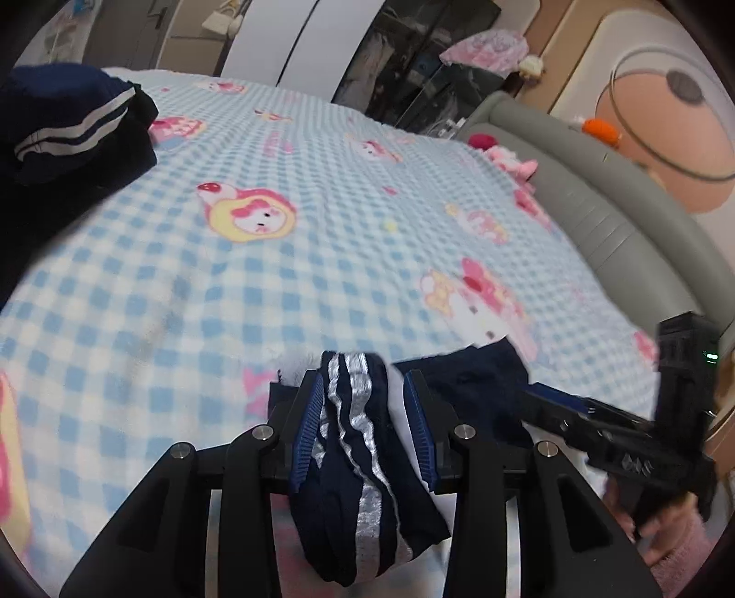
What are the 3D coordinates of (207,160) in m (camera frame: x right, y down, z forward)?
(-0.214, -0.202, 0.317)

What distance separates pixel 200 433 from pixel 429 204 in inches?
22.17

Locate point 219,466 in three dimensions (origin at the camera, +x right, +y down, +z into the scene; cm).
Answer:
(-3.9, 4.5, 6.1)

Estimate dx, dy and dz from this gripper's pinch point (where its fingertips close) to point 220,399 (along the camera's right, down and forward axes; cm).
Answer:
(-7.7, 1.8, 0.6)

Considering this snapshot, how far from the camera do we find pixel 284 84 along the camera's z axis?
1.38 metres

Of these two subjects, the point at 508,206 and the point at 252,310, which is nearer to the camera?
the point at 252,310

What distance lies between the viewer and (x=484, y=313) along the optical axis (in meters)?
0.34

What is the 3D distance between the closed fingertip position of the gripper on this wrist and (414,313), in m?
0.16

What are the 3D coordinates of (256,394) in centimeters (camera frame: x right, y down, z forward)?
(-6.0, 5.2, 15.0)

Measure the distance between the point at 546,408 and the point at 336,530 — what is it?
0.14 meters

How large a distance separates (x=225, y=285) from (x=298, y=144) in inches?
17.80

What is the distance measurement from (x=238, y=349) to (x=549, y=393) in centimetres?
20.2

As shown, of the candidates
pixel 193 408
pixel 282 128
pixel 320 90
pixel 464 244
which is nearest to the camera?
pixel 193 408

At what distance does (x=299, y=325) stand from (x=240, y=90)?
3.380ft

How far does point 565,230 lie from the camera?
73.5 cm

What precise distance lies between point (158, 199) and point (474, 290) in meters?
0.40

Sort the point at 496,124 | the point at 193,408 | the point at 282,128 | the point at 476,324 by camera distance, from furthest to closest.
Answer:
the point at 496,124, the point at 282,128, the point at 476,324, the point at 193,408

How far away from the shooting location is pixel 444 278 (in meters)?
0.35

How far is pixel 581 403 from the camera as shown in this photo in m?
0.13

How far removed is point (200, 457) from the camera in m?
0.06

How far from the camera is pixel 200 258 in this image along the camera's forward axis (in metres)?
0.19

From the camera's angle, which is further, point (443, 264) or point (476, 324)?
point (443, 264)

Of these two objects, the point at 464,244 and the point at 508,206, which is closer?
the point at 464,244

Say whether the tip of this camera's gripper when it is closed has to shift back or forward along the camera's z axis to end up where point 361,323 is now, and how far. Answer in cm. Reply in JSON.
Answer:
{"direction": "forward", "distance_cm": 10.1}

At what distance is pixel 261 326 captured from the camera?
182 millimetres

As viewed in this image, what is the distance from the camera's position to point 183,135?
1.155 feet

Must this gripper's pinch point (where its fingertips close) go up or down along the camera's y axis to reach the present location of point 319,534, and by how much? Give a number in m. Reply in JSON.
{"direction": "down", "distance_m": 0.073}
